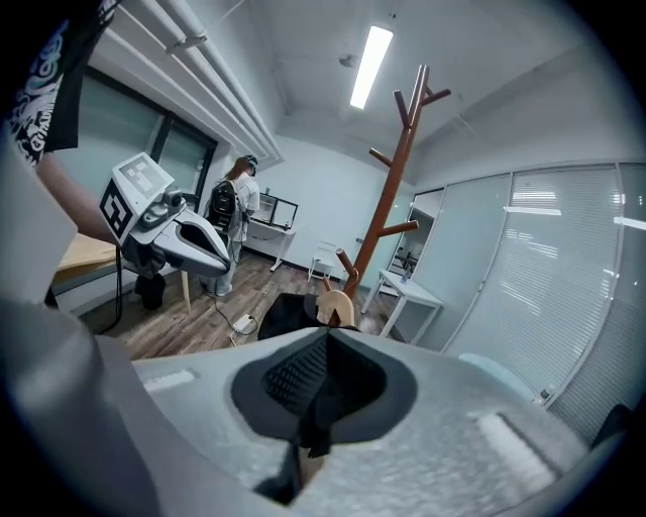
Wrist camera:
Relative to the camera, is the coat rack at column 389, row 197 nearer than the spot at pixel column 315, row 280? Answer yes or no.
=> Yes.
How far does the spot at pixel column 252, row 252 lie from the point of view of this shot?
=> 301.8 centimeters.
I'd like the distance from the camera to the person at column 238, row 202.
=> Estimated at 115.9 centimeters.
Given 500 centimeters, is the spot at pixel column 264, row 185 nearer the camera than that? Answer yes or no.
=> Yes.
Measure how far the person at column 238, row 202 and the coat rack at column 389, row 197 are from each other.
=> Looks like 125.5 centimeters.
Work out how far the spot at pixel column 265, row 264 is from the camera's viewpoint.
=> 287.3 centimeters, roughly.
